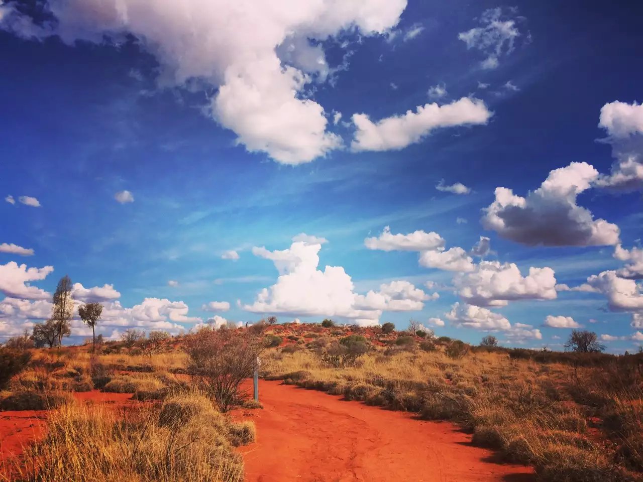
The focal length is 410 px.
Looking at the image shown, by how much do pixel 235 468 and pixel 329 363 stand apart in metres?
21.9

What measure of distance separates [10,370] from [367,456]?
520 inches

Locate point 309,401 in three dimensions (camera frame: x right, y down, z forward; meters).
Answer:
(-0.48, 6.59, 16.81)

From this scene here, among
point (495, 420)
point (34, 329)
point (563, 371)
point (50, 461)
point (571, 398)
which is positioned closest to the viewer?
point (50, 461)

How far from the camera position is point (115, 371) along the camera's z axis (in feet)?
68.1

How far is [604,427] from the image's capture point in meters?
10.2

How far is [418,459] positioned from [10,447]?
27.1 ft

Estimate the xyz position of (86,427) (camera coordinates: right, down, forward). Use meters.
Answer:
(-3.85, 3.05, 6.73)

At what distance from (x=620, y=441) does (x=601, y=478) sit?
2.80m

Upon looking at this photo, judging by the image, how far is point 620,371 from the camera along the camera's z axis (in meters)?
15.8

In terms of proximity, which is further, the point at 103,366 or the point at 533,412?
the point at 103,366

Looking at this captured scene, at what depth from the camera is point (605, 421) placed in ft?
34.2

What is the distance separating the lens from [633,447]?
781 centimetres

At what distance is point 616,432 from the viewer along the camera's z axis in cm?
944

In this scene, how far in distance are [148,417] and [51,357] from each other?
2236cm

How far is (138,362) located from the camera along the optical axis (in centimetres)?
2503

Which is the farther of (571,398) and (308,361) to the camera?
(308,361)

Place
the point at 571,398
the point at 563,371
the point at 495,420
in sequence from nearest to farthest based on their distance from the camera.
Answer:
1. the point at 495,420
2. the point at 571,398
3. the point at 563,371

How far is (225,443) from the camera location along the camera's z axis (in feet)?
26.2

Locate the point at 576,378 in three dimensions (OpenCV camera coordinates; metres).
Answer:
(9.86, 5.32, 15.86)

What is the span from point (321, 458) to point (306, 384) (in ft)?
41.2

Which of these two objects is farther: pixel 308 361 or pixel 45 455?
pixel 308 361

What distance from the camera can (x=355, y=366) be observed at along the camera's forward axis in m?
26.5
